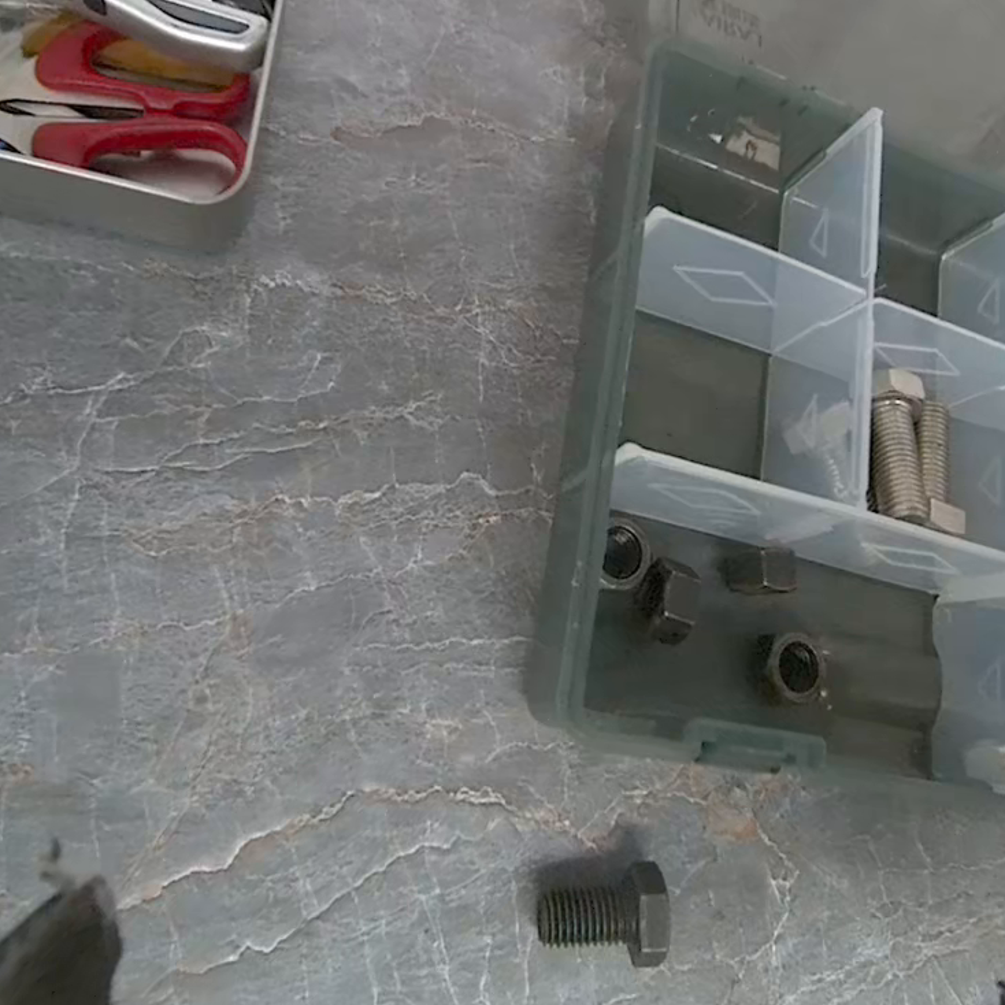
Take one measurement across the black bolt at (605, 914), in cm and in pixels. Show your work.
Physical size ≈ 3.5 cm
Edges: (537, 914), (668, 914)
Size in pixels = 668 - 537 = 131 px
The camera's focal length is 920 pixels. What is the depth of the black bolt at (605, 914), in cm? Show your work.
Depth = focal length · physical size / size in pixels = 920 · 3.5 / 131 = 24.6 cm
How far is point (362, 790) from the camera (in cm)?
24.0
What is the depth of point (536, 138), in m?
0.308
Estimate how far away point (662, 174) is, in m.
0.316
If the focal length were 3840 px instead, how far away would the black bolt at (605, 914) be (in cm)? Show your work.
Depth = focal length · physical size / size in pixels = 3840 · 3.5 / 131 = 102.6 cm
